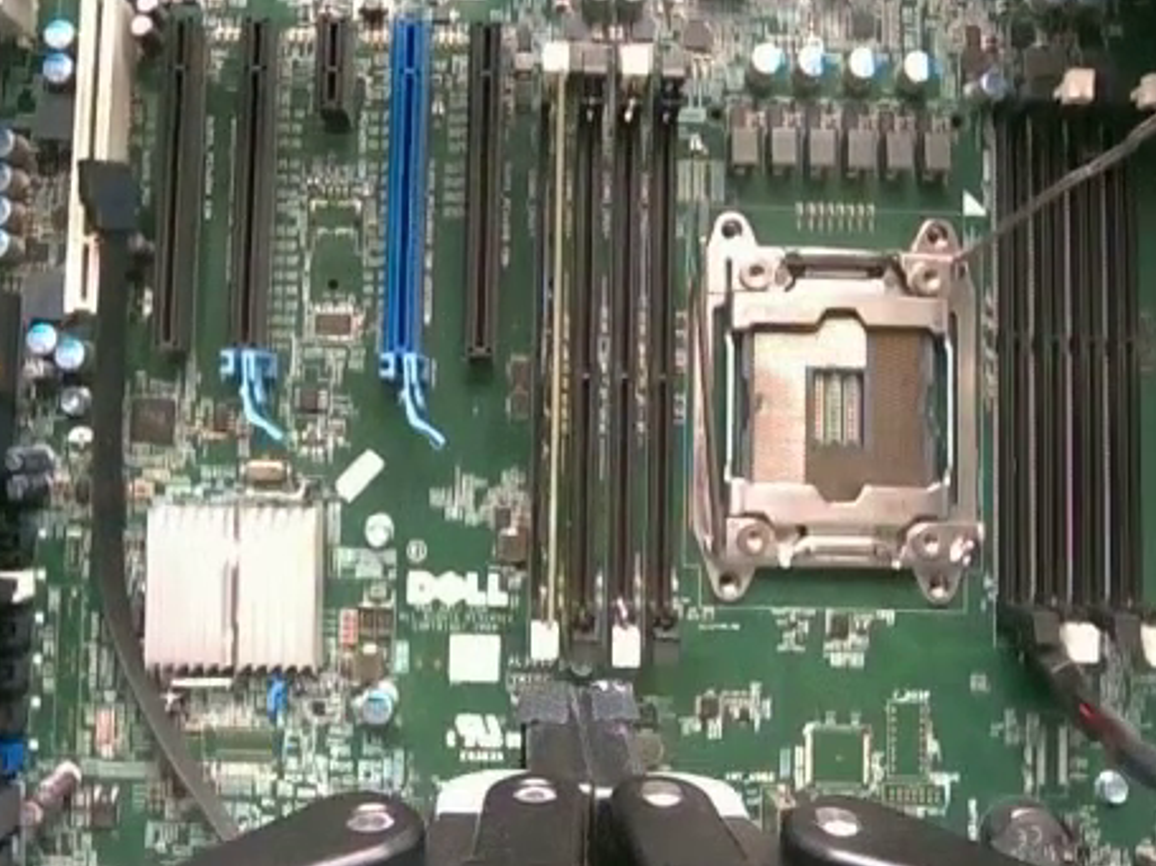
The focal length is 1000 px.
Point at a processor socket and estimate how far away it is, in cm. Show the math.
Location: (834, 359)
Edge pixels: (837, 250), (837, 567)
Span in the image = 567 - 250 = 317 px
Real span ≈ 8.5 cm
Depth = focal length · real span / span in the image = 1000 · 8.5 / 317 = 26.8 cm
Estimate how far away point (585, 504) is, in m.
0.265
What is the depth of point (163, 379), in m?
0.270
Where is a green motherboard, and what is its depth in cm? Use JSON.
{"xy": [801, 676], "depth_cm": 26.6}
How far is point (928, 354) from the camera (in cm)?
26.8
